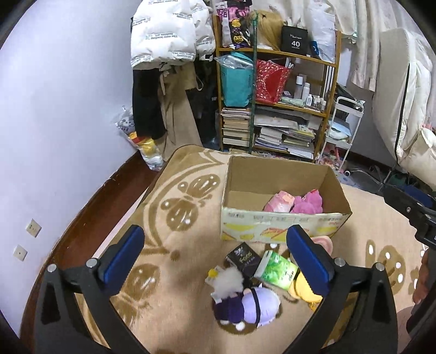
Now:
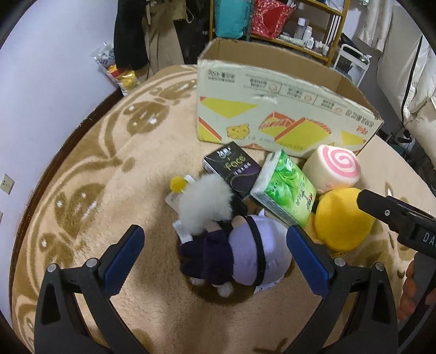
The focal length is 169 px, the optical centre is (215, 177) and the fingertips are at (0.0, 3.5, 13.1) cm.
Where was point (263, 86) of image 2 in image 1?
[261, 218]
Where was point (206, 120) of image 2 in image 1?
[227, 232]
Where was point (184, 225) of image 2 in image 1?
[217, 294]
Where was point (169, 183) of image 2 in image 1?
[207, 272]
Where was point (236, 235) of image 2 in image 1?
[245, 298]
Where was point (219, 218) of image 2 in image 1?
[237, 291]
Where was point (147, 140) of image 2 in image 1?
[185, 237]
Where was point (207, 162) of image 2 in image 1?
[228, 257]
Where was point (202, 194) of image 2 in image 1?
[227, 280]
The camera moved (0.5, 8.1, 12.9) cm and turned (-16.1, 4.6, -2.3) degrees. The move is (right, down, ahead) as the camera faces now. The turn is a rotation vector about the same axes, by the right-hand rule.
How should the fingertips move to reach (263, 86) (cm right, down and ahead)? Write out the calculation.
Same point in image 1: (261, 218)
Lens distortion: too large to triangulate
Depth ~ 13.8 cm
Right of the camera ~ 4.5 cm
Down from the camera ~ -8.6 cm
From the fingertips = (right, down, depth) - fingertips = (4.5, -8.6, 13.8) - (0.0, 3.5, 13.1) = (4.5, -12.1, 0.7) cm
Would the fingertips close on that exact spot? no
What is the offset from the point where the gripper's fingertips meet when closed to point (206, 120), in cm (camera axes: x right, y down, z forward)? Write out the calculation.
Same point in image 1: (227, 232)
Lens distortion: too large to triangulate
Depth ~ 18.8 cm
Right of the camera ~ -1.0 cm
Down from the camera ~ -6.6 cm
From the fingertips = (right, down, depth) - fingertips = (-1.0, -6.6, 18.8) - (0.0, 3.5, 13.1) = (-1.0, -10.1, 5.7) cm
Would the fingertips close on that exact spot? no
